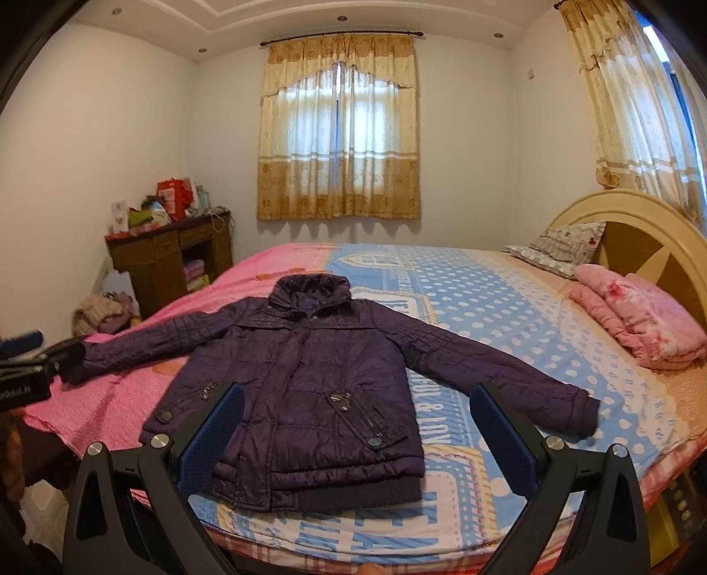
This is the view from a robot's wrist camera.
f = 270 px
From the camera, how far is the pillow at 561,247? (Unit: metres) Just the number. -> 1.20
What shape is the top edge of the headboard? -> The top edge of the headboard is a rounded arch.
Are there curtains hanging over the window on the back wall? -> Yes, patterned curtains hang over that window.
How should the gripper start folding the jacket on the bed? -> Grasp one sleeve near its cuff and fold it inward across the front of the jacket.
